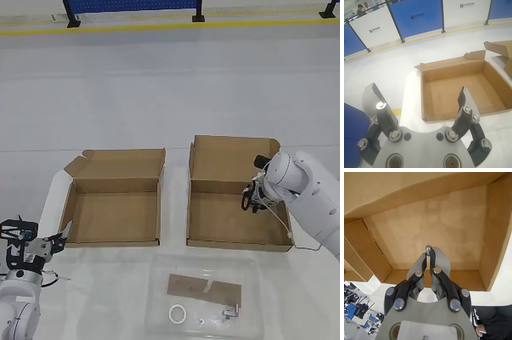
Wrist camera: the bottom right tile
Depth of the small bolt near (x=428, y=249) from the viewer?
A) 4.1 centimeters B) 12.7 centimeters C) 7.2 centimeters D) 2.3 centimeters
B
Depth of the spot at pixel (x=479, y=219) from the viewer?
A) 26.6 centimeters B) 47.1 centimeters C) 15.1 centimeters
C
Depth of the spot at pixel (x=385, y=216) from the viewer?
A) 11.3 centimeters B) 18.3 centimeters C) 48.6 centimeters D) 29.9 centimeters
B
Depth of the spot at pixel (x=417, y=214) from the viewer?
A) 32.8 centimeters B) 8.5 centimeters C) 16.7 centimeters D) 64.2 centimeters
C
